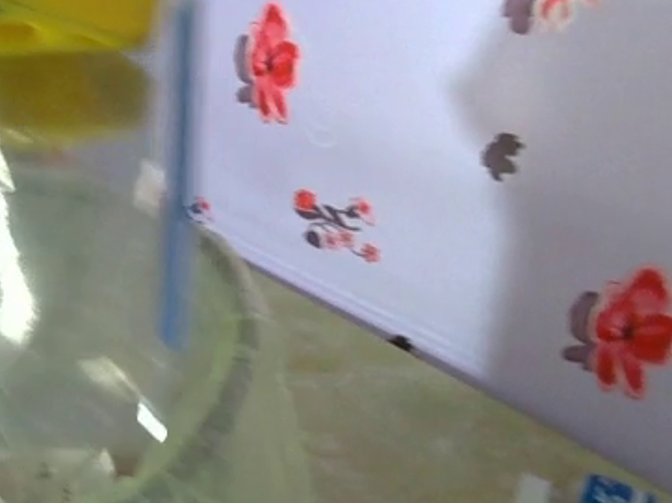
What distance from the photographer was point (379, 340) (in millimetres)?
739

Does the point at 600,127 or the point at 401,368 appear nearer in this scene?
the point at 600,127

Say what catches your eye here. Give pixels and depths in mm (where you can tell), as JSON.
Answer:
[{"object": "bag-lined bin", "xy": [205, 437], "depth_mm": 216}, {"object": "red-labelled bottle", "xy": [51, 247]}]

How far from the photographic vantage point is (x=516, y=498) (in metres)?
0.522

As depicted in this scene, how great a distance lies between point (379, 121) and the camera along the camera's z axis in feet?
2.223

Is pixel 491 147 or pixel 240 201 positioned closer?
pixel 491 147

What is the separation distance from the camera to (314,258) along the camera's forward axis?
78.9 cm

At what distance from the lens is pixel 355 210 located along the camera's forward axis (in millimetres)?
732

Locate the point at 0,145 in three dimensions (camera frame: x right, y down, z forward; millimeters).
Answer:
(-73, -23, 155)

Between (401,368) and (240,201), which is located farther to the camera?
(240,201)

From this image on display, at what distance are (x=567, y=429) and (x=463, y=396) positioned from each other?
0.316 feet

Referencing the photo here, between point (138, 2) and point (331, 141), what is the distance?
0.589 metres

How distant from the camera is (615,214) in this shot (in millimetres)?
568

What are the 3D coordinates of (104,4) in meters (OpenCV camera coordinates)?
(-0.042, -0.044, 0.130)

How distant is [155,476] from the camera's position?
20.0 cm

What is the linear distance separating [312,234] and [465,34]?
273 mm

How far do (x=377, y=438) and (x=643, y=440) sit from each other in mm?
224

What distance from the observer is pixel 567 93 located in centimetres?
56.2
